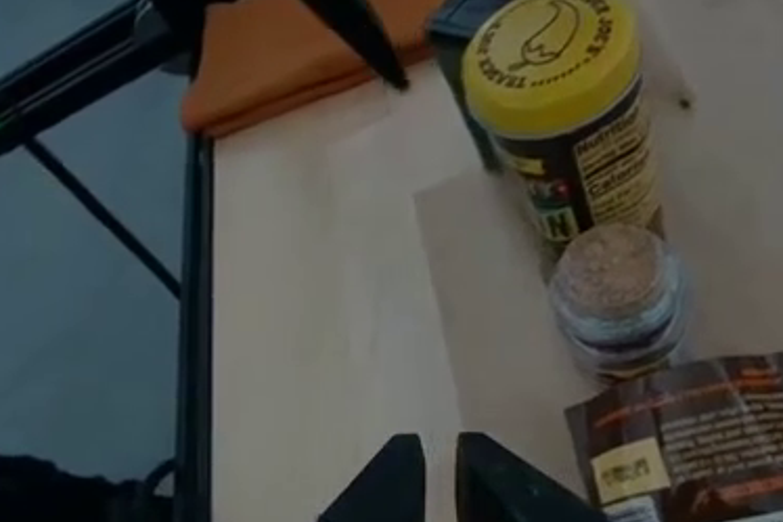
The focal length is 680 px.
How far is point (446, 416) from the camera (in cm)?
27.2
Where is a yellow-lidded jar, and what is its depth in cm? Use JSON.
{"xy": [555, 49], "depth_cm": 18.4}
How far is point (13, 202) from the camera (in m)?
2.120
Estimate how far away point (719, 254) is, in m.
0.254
